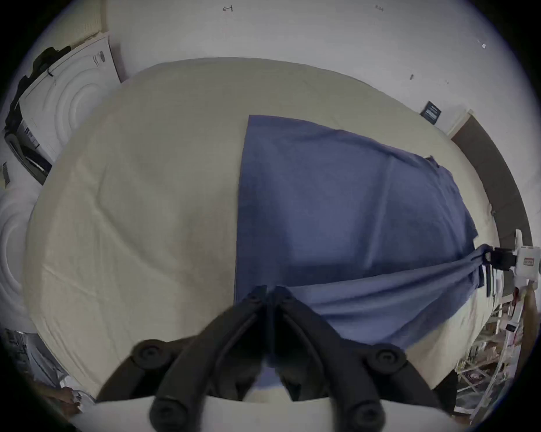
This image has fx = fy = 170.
**Question:** Range to the surface at (266, 204) in cm?
**Answer:** From the lens, the surface at (266, 204) is about 18.9 cm away.

**Question:** Say how far the surface at (266, 204) is from the surface at (293, 173). [cm]
**Answer:** The surface at (266, 204) and the surface at (293, 173) sit about 5.9 cm from each other.

**Question:** What's the z-distance of the surface at (383, 113) from the camera in cm?
**Answer:** The scene depth at the surface at (383, 113) is 39.3 cm.

**Question:** Camera distance of the surface at (293, 173) in cm?
**Answer:** The surface at (293, 173) has a depth from the camera of 21.0 cm.

